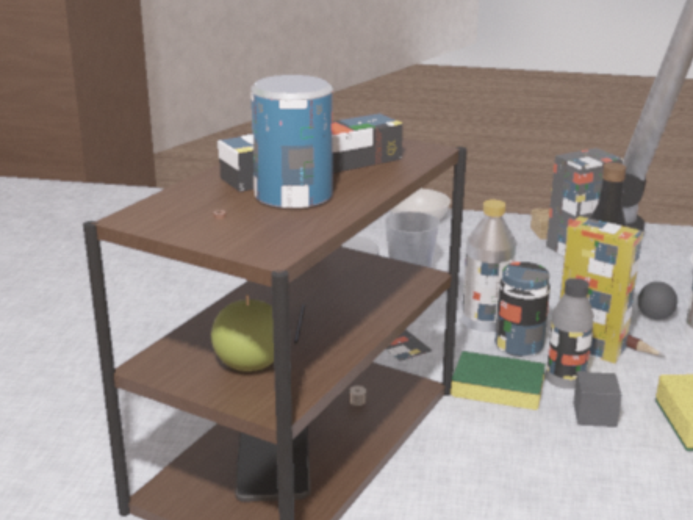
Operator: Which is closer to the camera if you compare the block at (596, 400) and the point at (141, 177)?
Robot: block at (596, 400)
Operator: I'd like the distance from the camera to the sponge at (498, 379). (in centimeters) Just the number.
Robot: 114.2
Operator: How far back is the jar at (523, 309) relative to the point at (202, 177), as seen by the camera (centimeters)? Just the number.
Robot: 27.2
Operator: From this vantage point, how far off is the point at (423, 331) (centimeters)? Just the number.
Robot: 130.9
